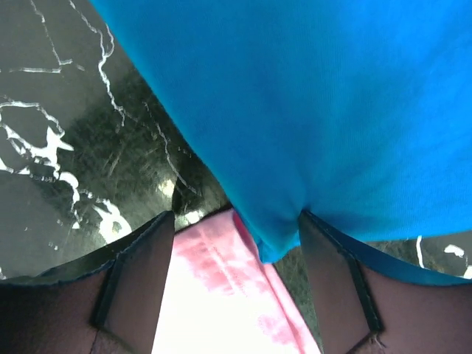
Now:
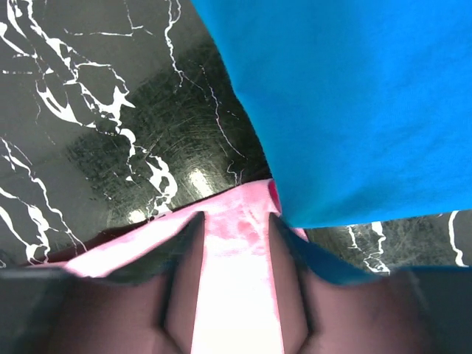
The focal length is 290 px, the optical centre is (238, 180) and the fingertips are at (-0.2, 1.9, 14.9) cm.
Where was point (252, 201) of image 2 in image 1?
[216, 237]
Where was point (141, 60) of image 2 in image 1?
[75, 98]
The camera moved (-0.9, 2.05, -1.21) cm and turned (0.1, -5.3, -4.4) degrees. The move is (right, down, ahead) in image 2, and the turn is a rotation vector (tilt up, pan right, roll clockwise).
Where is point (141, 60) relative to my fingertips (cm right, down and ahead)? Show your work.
Match in image 1: (75, 98)
Lens distortion: small
Without the rotation = (75, 98) rotated by (-0.1, 5.3, 4.4) degrees = (115, 91)
Parallax in y = 91 - 60 = 31 px
Pixels from centre = 91 - 180 = -89 px
Depth = (focal length * move down - pixels from centre * move ahead) / parallax = (290 * 2.05 - (-89) * (-1.21)) / 31 = (594.5 - 107.69) / 31 = 486.81 / 31 = 15.7 cm
Right of the camera = (x - centre x) * depth / focal length = (141 - 238) * 15.7 / 290 = -5.3 cm
Down from the camera = (y - centre y) * depth / focal length = (60 - 180) * 15.7 / 290 = -6.5 cm
Offset = (right, down, depth) - fingertips = (-5.3, -6.5, 15.7) - (-0.2, 1.9, 14.9) = (-5.1, -8.4, 0.8) cm
Between the fingers? no
